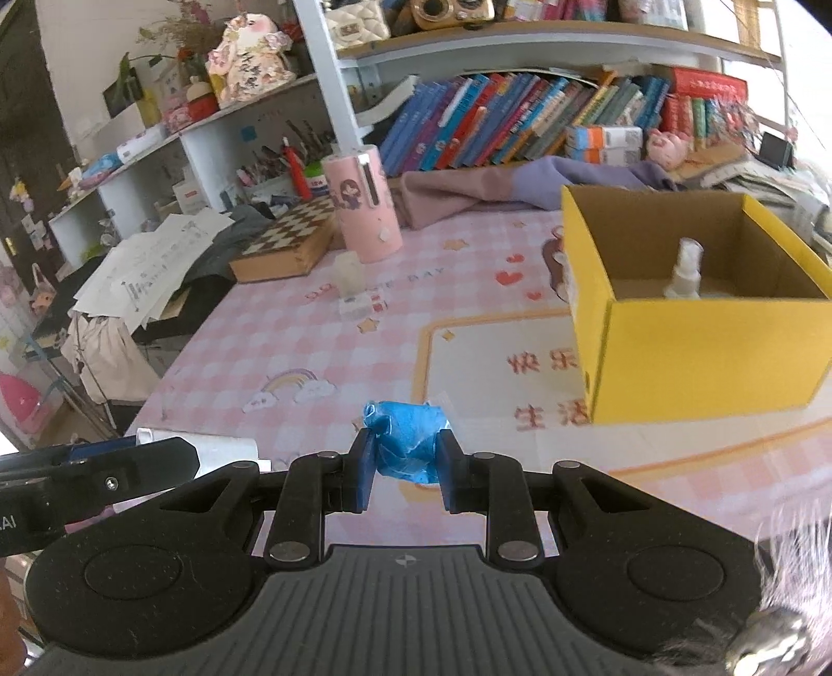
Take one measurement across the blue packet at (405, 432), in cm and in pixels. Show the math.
Real size: about 2.9 cm
Edge pixels: (402, 479), (408, 403)
Size in the image = sqrt((408 - 402)^2 + (479 - 403)^2) = 76 px
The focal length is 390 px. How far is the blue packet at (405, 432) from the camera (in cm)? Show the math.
Distance from the camera = focal length * real size / size in the image = 390 * 2.9 / 76 = 14.9 cm
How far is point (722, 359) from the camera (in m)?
0.20
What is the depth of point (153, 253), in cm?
72.2
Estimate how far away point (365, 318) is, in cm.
46.0
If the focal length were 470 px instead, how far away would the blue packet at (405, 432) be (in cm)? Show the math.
Distance from the camera = focal length * real size / size in the image = 470 * 2.9 / 76 = 17.9 cm
